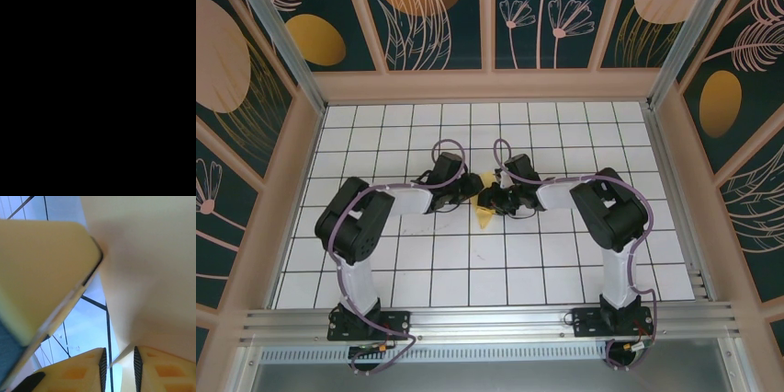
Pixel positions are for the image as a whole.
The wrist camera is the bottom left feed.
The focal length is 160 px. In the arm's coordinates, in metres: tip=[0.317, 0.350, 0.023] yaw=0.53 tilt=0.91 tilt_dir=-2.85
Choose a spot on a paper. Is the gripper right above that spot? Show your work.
Paper: pixel (174, 269)
Going straight down, the gripper lands at: (136, 347)
Error right in the picture ≈ 0.025 m
Error up in the picture ≈ 0.050 m
Picture right, in the arm's axes = (cos(yaw), sin(yaw)) = (cos(0.53), sin(0.53)) = (0.863, 0.506)
Picture up, in the arm's axes = (-sin(yaw), cos(yaw)) = (-0.506, 0.863)
Move = error right × picture right + error up × picture up = 0.025 × (0.863, 0.506) + 0.050 × (-0.506, 0.863) = (-0.004, 0.056) m
Goal = tip + move = (0.317, 0.350) + (-0.004, 0.056) = (0.313, 0.406) m
Distance to move = √((-0.004)² + 0.056²) = 0.056 m
Lined up (within 0.02 m)? 0.056 ≥ 0.02, so no
